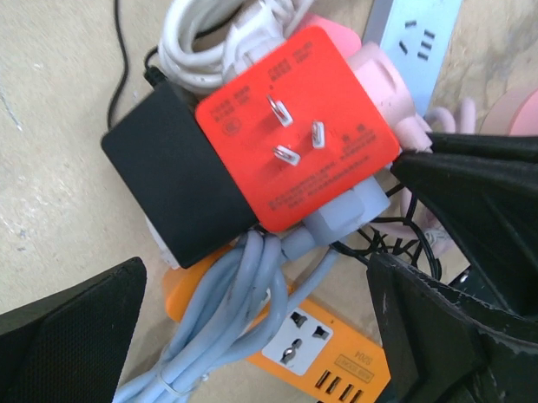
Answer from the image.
From the lens, the black adapter is about 14.8 centimetres away.
At full length, the black adapter measures close to 6.4 centimetres.
